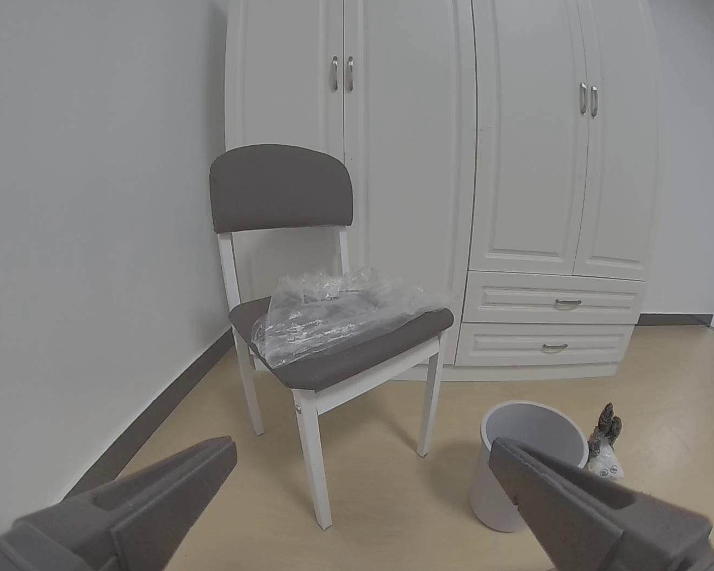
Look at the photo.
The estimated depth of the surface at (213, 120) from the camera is 107.7 centimetres.
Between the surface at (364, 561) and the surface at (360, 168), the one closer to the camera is the surface at (364, 561).
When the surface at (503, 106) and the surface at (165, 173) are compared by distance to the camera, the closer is the surface at (503, 106).
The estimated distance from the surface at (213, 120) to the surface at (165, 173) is 42.1 centimetres.
